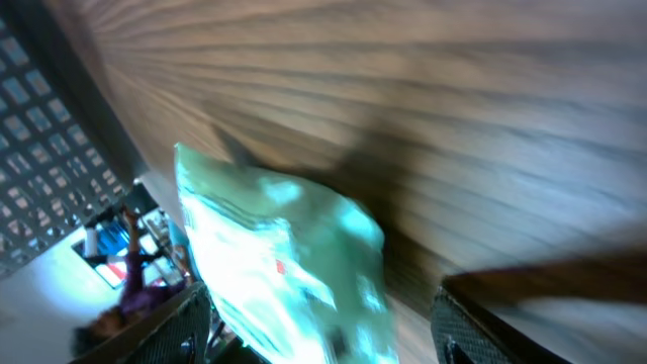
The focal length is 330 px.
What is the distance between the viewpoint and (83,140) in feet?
1.430

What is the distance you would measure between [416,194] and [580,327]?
0.043 m

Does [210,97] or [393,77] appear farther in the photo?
[210,97]

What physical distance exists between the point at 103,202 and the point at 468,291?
1.749 feet

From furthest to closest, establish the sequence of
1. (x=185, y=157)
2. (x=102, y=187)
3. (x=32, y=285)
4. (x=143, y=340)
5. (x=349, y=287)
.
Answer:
(x=32, y=285) > (x=102, y=187) > (x=185, y=157) > (x=349, y=287) > (x=143, y=340)

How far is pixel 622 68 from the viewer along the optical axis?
1.63 inches

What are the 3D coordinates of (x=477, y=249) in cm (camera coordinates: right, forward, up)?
(3.7, 7.7, -1.6)

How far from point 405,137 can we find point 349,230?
39mm

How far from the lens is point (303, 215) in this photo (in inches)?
3.95

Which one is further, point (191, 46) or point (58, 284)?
point (58, 284)

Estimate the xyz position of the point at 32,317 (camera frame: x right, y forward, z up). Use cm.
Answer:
(-244.8, 276.8, -117.1)

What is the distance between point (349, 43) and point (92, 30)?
0.267 metres

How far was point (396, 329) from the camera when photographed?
0.451 feet

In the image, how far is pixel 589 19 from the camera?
0.041 m

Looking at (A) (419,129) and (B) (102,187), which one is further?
(B) (102,187)

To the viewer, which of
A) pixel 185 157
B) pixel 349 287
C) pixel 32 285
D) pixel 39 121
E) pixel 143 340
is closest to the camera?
pixel 143 340

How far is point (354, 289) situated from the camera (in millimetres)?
99

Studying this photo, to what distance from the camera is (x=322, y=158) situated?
0.347ft

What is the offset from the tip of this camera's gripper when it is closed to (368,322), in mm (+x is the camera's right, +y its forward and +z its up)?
(15, 8, -10)

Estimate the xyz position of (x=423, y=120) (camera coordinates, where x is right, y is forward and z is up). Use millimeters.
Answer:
(22, 69, 13)

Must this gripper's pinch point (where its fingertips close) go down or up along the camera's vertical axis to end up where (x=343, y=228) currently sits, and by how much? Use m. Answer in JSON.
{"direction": "up", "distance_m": 0.020}

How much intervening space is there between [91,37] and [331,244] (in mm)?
288

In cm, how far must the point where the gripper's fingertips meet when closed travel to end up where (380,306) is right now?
2.4

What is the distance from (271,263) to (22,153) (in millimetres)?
458

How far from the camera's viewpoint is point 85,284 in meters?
3.025

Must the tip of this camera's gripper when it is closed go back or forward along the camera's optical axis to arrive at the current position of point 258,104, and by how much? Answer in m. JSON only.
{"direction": "forward", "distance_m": 0.023}

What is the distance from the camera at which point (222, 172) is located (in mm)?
124
